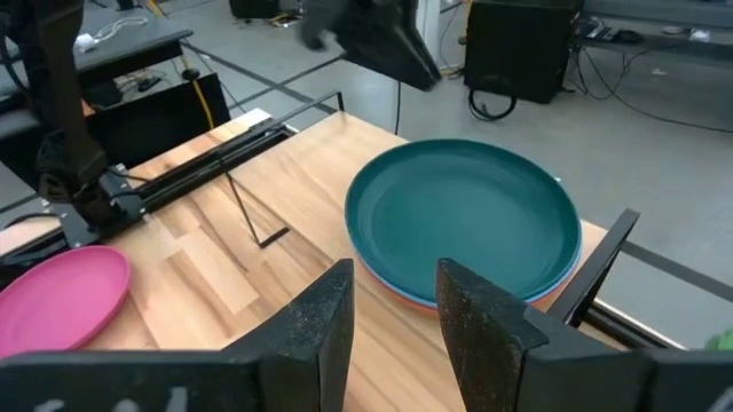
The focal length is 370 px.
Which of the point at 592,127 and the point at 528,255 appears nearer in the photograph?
the point at 528,255

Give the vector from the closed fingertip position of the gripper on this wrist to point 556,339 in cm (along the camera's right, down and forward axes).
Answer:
(2.1, 0.3, -4.9)

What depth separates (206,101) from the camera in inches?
60.54

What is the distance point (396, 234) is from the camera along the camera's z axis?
0.334 meters

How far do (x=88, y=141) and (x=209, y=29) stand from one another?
491.9cm

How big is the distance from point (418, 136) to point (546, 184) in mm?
2046

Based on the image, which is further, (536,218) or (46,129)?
(46,129)

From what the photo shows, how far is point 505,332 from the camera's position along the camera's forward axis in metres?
0.065

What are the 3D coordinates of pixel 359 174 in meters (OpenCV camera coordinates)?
(-0.005, -0.033, 0.358)

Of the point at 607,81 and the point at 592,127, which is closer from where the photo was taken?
the point at 592,127

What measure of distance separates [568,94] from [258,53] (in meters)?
2.926

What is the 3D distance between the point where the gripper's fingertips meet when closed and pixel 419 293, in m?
0.182

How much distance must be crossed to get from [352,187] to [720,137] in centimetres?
261.5

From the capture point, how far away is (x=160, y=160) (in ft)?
2.643

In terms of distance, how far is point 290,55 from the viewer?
3659 mm

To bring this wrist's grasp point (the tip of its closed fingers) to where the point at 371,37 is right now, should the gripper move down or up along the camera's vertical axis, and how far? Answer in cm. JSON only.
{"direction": "up", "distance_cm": 15.2}

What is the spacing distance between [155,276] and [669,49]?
10.630ft

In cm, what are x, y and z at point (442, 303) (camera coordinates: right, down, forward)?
(2.1, 2.6, 9.9)

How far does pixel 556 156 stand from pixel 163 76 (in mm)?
1982

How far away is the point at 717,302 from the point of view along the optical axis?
1308 mm

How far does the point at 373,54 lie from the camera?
300 millimetres

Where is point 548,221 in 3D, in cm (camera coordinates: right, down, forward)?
(16.7, 1.2, 33.5)

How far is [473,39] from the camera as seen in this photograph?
95.57 inches

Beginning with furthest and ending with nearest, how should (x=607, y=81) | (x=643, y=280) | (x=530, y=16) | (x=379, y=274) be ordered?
1. (x=607, y=81)
2. (x=530, y=16)
3. (x=643, y=280)
4. (x=379, y=274)

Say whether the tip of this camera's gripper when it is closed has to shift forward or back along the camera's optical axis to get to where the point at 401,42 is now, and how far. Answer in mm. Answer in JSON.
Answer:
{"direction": "forward", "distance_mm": 177}

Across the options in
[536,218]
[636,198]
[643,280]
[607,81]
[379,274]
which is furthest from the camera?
[607,81]

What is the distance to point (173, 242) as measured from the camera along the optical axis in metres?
0.623
